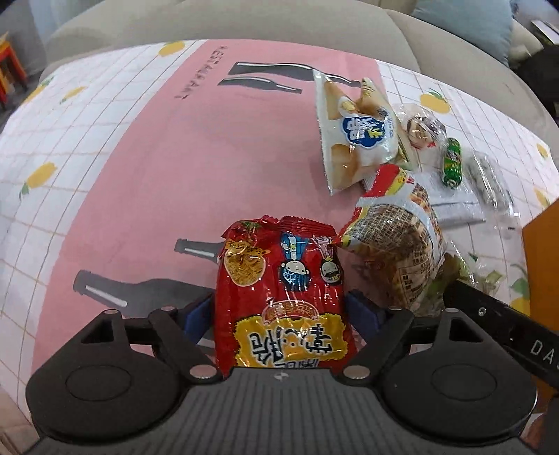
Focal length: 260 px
### At what distance from the camera does the surface at (93, 132) appear? Use millimetres. Digits only.
240

### In three-dimensional space, how far apart are the surface at (314, 317) and the surface at (314, 169)? Use millimetres. Digits only.
143

### So which is further, the surface at (68, 313) or the surface at (314, 317)?
surface at (68, 313)

### Is the surface at (277, 264) more in the foreground than the surface at (141, 57)? (Y/N)
Y

### Along the viewing direction, how far away is the surface at (128, 79)? Use millimetres. Digits only.
295

### The surface at (314, 169) closer than 100mm to the lens? (Y/N)
N

### Using depth, how far is the surface at (93, 132) from the surface at (277, 264)? Use millimetres. Digits only.
289

